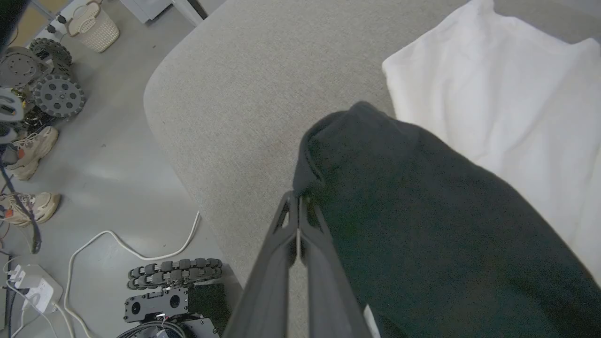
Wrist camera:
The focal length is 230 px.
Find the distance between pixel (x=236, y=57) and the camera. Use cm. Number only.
32.6

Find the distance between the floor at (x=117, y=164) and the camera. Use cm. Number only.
81.8

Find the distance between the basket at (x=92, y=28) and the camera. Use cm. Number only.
99.1

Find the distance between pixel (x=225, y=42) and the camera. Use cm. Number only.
34.8

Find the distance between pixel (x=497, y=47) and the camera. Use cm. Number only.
22.9

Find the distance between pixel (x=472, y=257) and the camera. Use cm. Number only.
17.3

